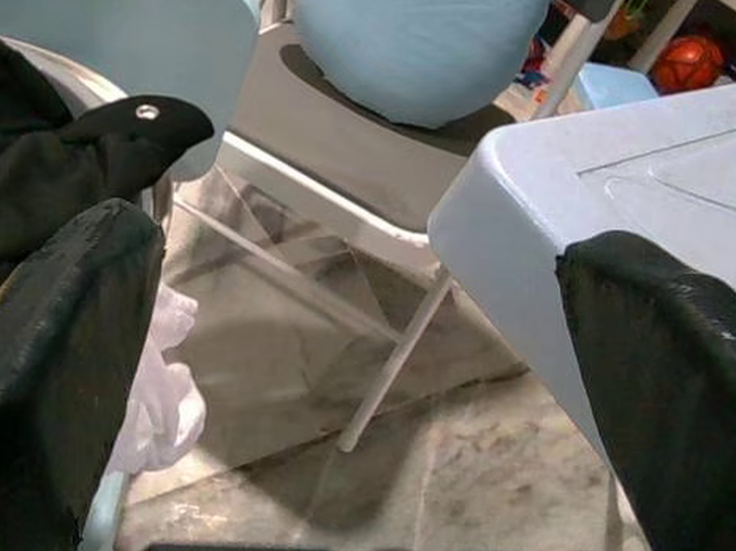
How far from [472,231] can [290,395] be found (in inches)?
31.32

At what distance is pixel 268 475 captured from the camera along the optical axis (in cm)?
89.4

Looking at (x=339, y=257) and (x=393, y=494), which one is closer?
(x=393, y=494)

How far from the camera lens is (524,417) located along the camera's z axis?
1080mm

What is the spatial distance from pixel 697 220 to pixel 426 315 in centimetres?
64.7

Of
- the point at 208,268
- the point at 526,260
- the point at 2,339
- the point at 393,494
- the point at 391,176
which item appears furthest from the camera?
the point at 208,268

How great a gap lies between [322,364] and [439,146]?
414mm

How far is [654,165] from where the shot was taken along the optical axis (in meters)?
0.241

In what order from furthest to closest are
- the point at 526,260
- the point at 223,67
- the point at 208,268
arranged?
the point at 208,268 > the point at 223,67 > the point at 526,260

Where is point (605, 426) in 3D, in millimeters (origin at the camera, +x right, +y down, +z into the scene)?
(33, 21, 94)

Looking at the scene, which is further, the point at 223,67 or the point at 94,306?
the point at 223,67

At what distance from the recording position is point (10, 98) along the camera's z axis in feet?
1.265

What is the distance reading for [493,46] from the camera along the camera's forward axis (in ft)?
2.397

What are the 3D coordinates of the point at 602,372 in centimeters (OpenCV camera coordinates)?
(3.3, 1.3, 9.4)

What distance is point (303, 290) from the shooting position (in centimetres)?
110.6

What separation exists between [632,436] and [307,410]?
0.911 meters

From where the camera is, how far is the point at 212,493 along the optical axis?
85.7 cm

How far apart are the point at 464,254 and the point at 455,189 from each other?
0.023 meters

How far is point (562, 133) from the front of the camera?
231 mm

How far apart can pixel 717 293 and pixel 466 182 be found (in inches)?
5.74

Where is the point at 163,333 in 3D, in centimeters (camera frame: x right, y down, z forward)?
(-10.8, 3.1, 33.3)

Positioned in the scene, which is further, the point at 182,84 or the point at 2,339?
the point at 182,84

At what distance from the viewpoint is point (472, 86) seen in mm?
755
